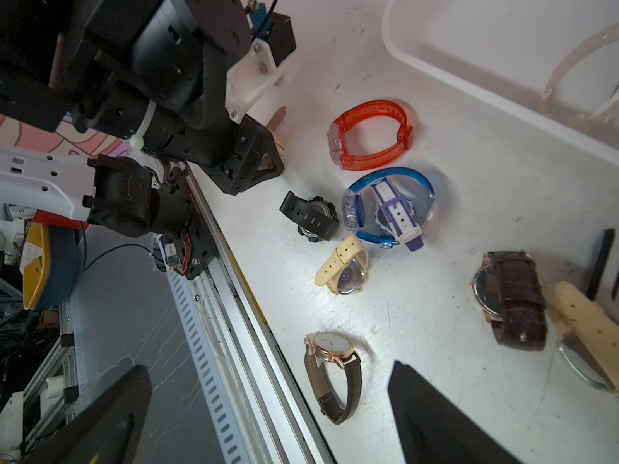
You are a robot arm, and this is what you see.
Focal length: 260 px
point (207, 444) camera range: 318 mm.
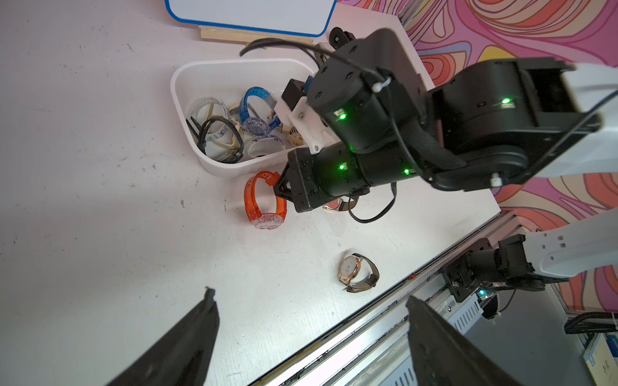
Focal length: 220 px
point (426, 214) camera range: 493 mm.
